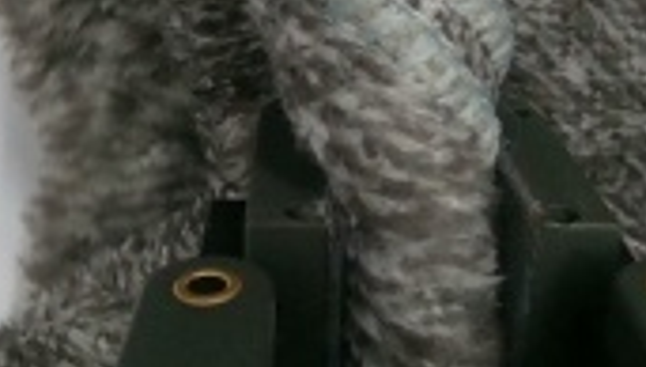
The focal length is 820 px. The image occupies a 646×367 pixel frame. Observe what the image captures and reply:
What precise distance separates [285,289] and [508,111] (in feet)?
0.112

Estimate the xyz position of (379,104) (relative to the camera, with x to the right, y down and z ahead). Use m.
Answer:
(0.006, -0.008, 0.080)

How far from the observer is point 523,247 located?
0.077m

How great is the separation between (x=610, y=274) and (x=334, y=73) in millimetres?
32

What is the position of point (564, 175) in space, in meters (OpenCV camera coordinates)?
(0.024, -0.001, 0.081)

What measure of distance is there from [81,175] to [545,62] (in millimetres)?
71

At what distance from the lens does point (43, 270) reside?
13.7 centimetres

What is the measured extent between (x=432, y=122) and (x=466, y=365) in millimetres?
23

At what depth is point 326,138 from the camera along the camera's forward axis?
0.082 meters

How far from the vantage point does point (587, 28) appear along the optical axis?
0.316 feet

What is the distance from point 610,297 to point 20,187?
0.355 feet

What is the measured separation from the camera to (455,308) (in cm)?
8.0

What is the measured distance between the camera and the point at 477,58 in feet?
0.288

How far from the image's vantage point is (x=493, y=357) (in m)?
0.081

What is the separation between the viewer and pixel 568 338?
3.06 inches

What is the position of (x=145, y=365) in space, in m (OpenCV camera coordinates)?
(-0.013, 0.013, 0.062)

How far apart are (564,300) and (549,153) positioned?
1.6 centimetres

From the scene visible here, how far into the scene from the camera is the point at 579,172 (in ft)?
0.269
